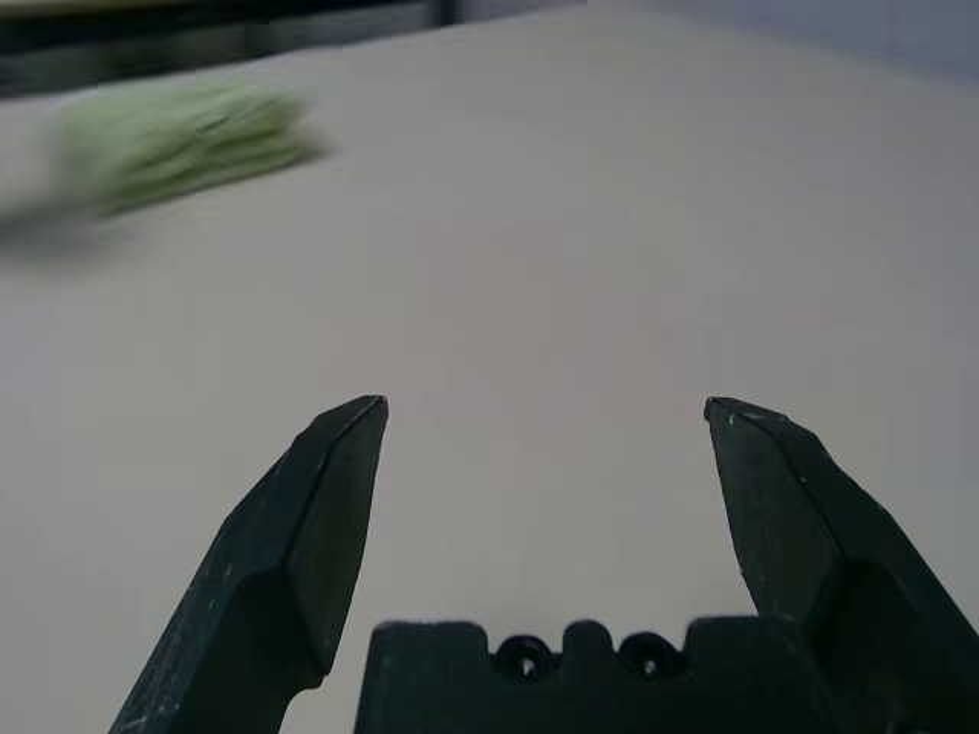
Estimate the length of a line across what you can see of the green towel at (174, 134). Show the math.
Physical span ≈ 19.0 cm
Edges: (68, 161), (298, 104)
Apparent span = √((298 - 68)² + (161 - 104)²) = 237 px
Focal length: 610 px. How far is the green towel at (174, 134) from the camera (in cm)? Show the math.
Distance from the camera = focal length × physical span / apparent span = 610 × 19.0 / 237 = 48.9 cm
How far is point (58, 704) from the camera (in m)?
0.20
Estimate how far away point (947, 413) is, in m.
0.33
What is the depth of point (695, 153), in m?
0.59
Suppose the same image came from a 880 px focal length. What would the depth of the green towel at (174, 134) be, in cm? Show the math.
Distance from the camera = focal length × physical span / apparent span = 880 × 19.0 / 237 = 70.5 cm
